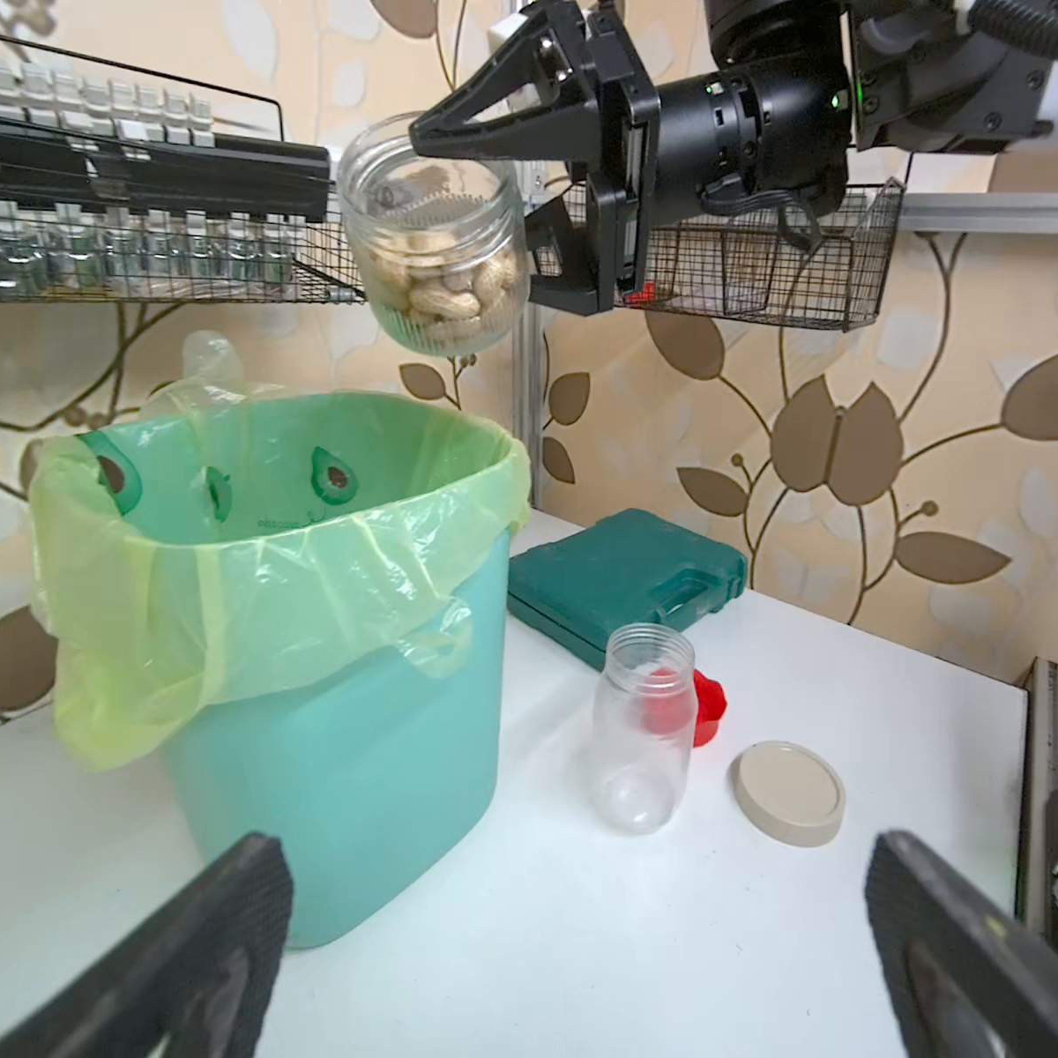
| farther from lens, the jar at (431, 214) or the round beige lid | The round beige lid |
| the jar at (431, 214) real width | 8.2 cm |
